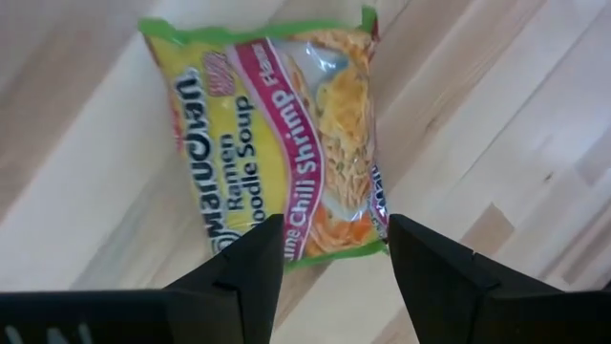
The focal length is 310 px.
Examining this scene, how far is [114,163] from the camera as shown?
16.1 centimetres

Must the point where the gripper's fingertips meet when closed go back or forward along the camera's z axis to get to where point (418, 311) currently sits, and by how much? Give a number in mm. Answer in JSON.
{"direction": "back", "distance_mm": 26}

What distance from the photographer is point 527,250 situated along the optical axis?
0.30 metres

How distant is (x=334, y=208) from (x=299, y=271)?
3.07 inches

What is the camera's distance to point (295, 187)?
0.15m

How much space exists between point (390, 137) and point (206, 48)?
12.8cm

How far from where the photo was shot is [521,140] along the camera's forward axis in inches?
9.76

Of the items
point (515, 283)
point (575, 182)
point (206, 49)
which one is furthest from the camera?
point (575, 182)

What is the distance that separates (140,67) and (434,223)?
0.741 ft

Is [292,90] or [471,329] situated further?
[292,90]

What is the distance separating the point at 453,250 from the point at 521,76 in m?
0.21

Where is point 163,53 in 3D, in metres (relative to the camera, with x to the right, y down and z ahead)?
(-0.063, -0.053, 0.134)

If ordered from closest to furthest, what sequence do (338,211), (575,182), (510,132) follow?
(338,211) < (510,132) < (575,182)

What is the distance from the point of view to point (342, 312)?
9.65 inches

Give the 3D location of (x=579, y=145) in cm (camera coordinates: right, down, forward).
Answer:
(24.0, -2.6, 27.1)

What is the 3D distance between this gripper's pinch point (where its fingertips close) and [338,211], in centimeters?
5.7

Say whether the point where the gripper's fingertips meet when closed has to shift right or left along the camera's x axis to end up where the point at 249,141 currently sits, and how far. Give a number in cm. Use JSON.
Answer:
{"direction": "left", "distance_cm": 3.7}

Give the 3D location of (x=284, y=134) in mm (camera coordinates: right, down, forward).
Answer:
(-11, -19, 144)

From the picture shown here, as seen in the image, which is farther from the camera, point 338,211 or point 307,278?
point 307,278

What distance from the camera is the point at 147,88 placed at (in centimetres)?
15.5

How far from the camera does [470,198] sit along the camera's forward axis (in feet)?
0.82

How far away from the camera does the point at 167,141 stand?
16.6cm

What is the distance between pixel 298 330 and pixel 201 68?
0.651ft

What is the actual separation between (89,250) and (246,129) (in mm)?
117

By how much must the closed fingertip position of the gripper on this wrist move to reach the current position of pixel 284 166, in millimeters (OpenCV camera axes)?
(-21, -23, 38)

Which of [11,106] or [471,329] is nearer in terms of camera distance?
[471,329]

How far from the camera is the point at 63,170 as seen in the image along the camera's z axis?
0.507ft
